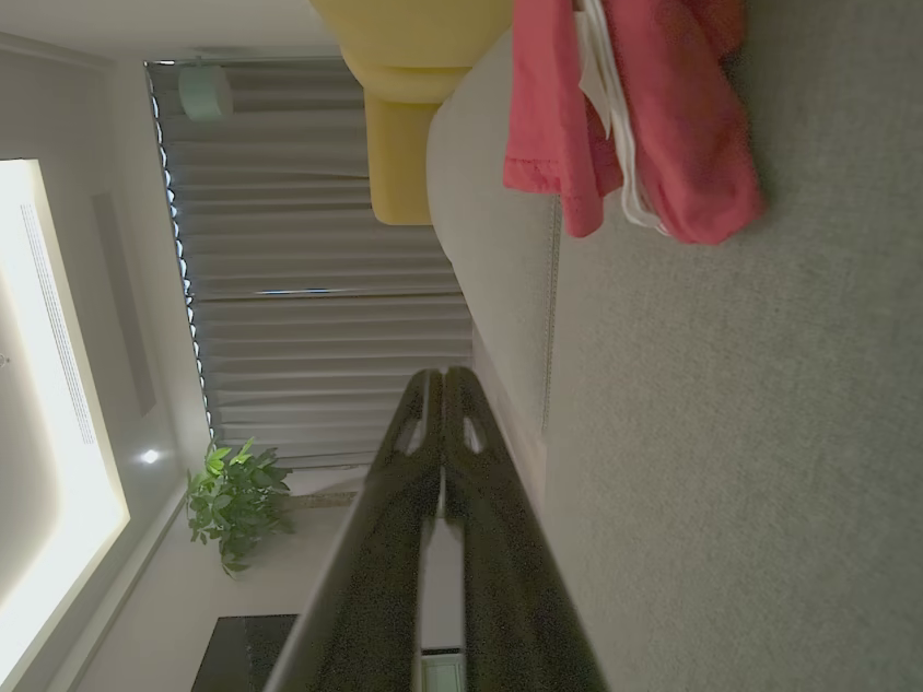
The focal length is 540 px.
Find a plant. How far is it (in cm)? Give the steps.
Position in the image: (235, 493)
Endpoints: (205, 461), (266, 535)
Size in pixels = √((266 - 205)² + (535 - 461)²) = 96 px
Actual size ≈ 63.6 cm
Distance from the camera = focal length × actual size / size in pixels = 540 × 63.6 / 96 = 357.8 cm
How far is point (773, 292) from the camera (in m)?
0.165
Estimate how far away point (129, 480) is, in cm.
351.1
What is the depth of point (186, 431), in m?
4.092
